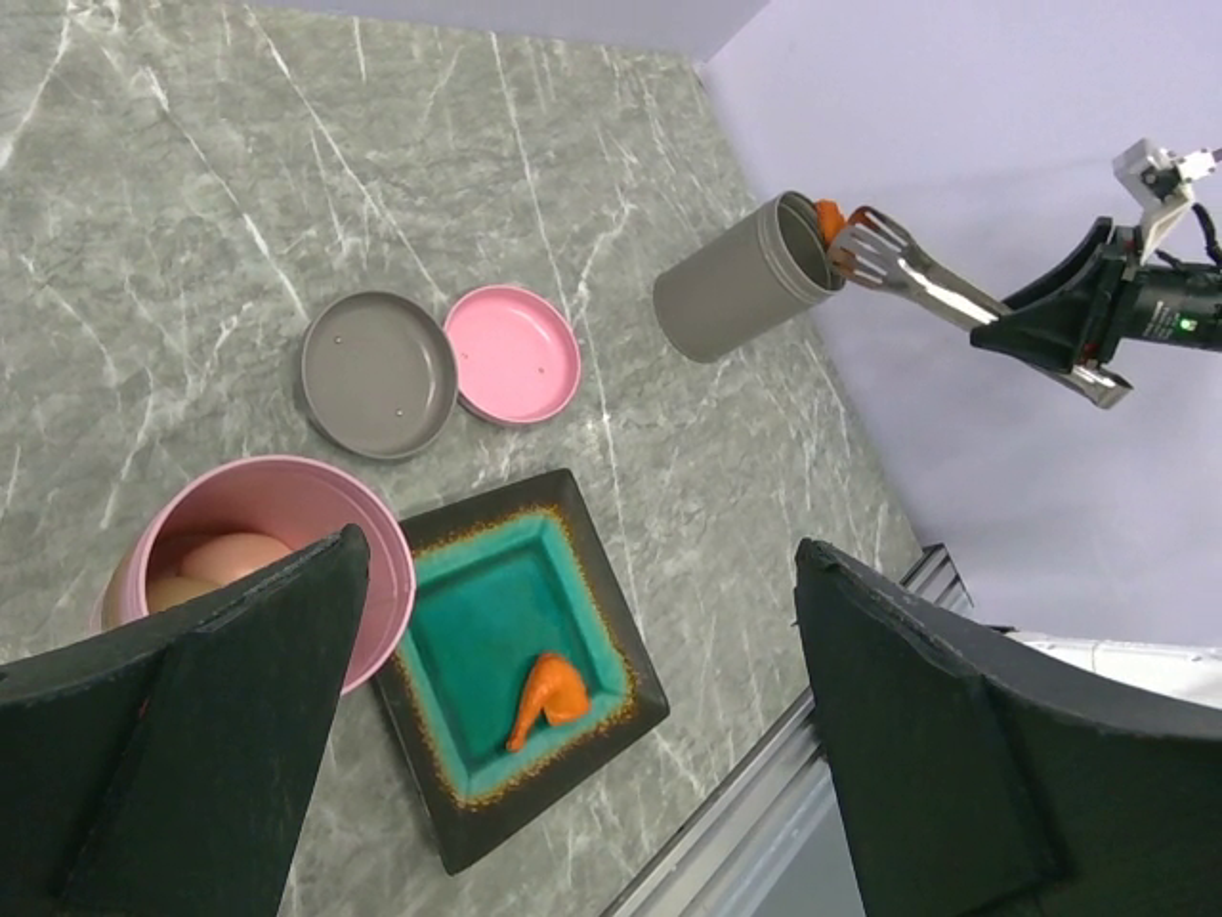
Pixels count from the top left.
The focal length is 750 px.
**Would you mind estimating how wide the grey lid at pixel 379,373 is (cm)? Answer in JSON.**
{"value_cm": 10.4}

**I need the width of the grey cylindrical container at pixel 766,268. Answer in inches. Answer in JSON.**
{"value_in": 3.8}

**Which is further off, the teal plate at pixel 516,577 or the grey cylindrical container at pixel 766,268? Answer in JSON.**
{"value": "grey cylindrical container"}

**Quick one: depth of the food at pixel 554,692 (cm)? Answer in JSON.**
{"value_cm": 50.9}

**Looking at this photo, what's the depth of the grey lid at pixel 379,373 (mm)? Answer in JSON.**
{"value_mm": 513}

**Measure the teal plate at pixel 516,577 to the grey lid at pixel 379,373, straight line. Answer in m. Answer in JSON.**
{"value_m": 0.172}

